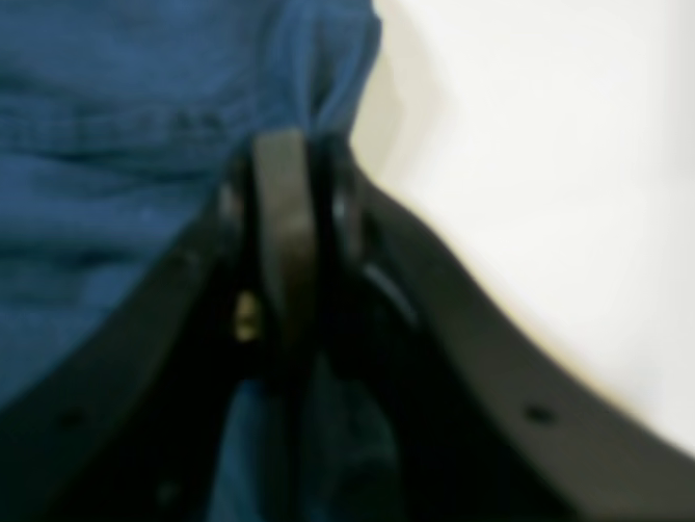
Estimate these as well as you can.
### Find the depth of point x=645, y=458.
about 5.6cm

### Find the depth of point x=15, y=454.
about 5.1cm

### Find the depth of point x=692, y=491.
about 5.2cm

### Find the depth of point x=596, y=445.
about 5.6cm

### what is distance between point x=645, y=458 and point x=15, y=454
about 5.8cm

### how far is point x=596, y=445 from point x=692, y=491 in real life
about 0.8cm

